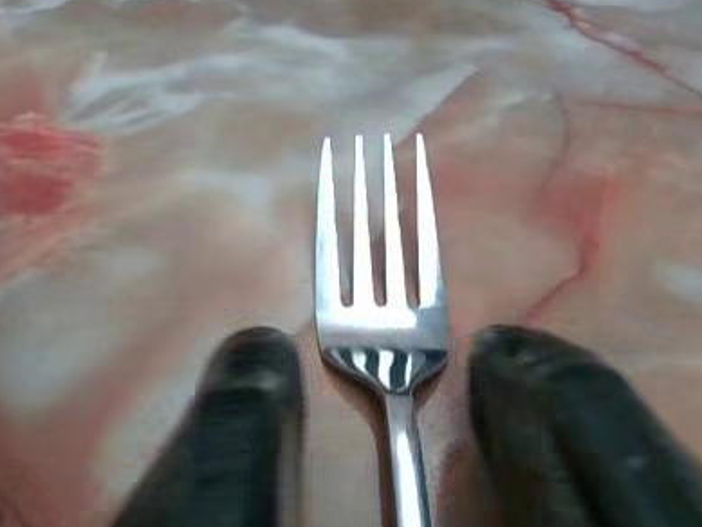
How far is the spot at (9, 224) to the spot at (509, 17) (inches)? 6.4 inches
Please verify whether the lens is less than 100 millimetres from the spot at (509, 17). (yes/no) no
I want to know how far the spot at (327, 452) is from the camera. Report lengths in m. 0.106 metres
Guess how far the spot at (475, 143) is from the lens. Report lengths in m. 0.175 metres
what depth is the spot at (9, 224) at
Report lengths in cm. 14.6 centimetres
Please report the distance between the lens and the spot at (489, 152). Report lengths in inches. 6.8 inches
